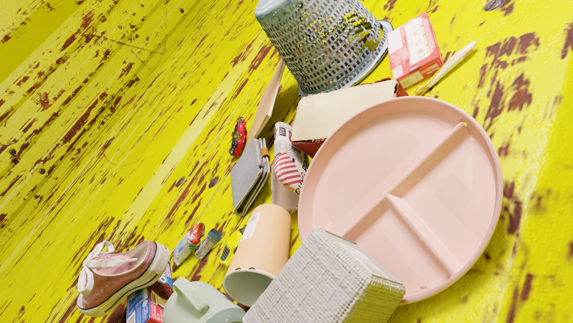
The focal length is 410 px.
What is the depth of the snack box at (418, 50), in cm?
66.0
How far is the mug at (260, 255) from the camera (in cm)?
54.4
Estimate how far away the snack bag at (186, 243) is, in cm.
73.2
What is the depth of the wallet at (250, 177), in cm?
73.6
